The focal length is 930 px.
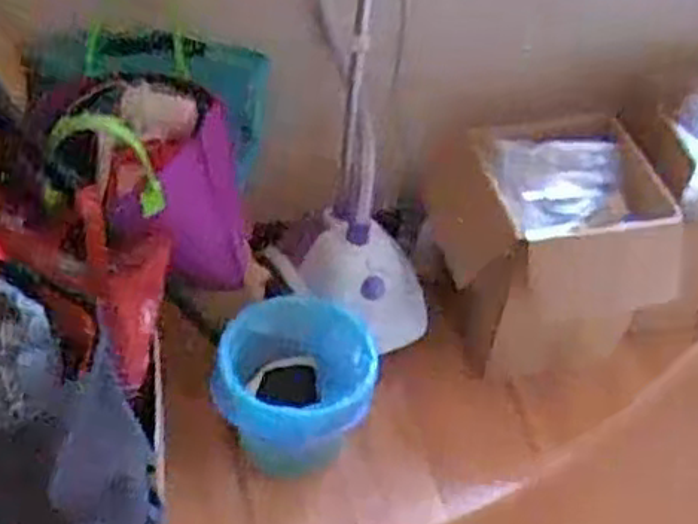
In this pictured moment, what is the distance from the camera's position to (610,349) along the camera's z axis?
5.905 feet

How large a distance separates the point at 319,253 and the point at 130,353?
447 mm

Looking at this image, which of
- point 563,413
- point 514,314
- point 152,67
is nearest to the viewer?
point 152,67

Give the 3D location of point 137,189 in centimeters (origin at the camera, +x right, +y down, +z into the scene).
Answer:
(-30.5, -10.1, 134.2)

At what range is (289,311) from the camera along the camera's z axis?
1.592 metres

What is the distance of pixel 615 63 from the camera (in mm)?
1815

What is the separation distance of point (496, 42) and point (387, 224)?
0.371m

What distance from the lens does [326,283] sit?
175.1 cm

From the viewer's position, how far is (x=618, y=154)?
67.99 inches

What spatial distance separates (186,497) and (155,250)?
443 millimetres

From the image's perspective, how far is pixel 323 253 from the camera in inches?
67.97

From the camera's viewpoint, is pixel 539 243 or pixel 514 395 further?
pixel 514 395

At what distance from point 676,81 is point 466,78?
41.3 centimetres

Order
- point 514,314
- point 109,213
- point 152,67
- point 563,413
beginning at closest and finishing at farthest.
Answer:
point 109,213
point 152,67
point 514,314
point 563,413

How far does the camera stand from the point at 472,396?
1881mm

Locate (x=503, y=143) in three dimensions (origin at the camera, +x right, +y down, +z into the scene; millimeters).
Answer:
(277, -208, 1746)

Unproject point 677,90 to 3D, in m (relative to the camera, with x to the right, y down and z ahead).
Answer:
(0.622, -0.318, 1.866)

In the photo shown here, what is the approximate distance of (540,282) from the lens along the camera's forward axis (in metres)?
1.674

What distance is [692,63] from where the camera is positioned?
1833 mm

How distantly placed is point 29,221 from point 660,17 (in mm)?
1173

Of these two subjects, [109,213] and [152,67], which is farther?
[152,67]

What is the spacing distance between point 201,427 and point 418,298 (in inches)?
18.40

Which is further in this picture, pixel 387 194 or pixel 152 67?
pixel 387 194
